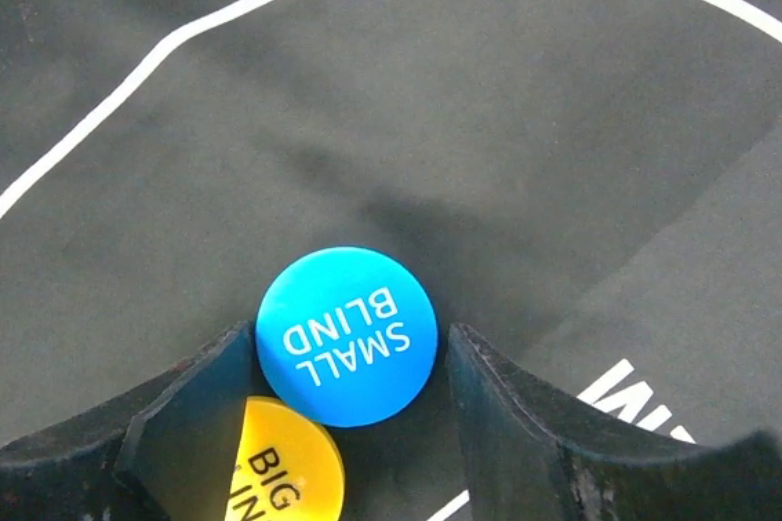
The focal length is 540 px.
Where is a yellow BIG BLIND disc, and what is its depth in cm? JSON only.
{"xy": [288, 481], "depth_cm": 15.3}
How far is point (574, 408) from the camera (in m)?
0.088
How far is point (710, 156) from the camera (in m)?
0.146
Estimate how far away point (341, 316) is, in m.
0.144
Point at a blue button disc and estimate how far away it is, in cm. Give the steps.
Pixel: (346, 323)
Opposite edges: (255, 336), (436, 336)
Span in the image = 436 - 255 = 181 px
Actual span: about 4.8 cm
Depth = focal length * actual span / span in the image = 540 * 4.8 / 181 = 14.3 cm
